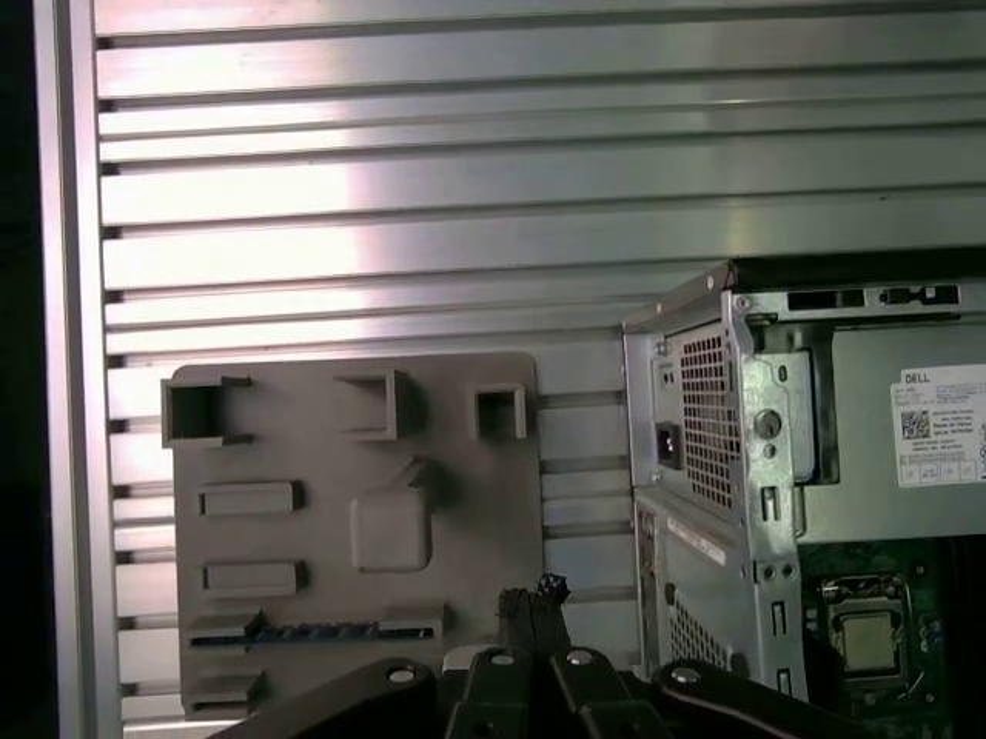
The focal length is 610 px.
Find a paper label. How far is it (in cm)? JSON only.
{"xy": [940, 401], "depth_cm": 21.8}
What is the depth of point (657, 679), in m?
0.111
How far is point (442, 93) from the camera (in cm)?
37.7
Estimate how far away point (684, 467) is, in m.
0.311
